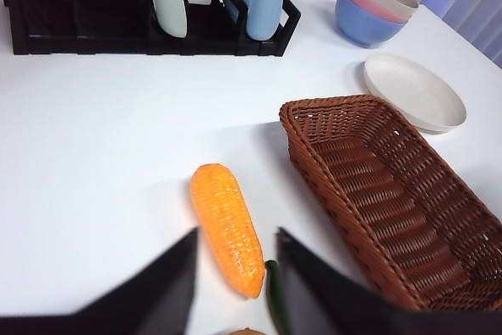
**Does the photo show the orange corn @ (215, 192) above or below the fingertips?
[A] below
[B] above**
B

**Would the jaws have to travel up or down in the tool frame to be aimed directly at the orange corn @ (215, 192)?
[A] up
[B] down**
B

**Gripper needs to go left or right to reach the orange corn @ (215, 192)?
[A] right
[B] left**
B

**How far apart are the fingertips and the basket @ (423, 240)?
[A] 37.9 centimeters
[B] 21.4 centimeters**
A

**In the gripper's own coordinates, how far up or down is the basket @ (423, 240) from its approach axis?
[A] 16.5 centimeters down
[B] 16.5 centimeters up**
A

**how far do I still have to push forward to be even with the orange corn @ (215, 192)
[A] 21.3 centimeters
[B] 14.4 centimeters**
A

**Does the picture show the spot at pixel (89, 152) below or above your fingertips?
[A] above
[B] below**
A

